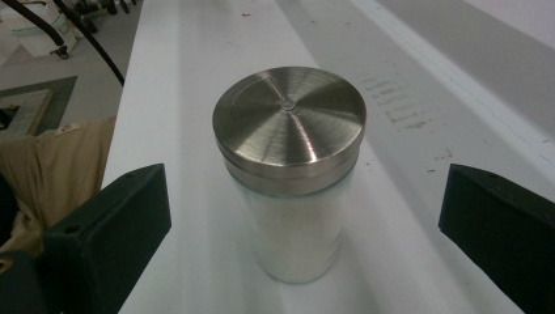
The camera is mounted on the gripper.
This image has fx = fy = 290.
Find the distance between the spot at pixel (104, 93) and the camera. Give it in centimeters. 139 centimeters
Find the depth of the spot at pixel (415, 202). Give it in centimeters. 23 centimeters
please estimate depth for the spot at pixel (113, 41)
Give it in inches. 70 inches
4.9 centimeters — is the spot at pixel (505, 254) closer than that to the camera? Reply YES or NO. NO
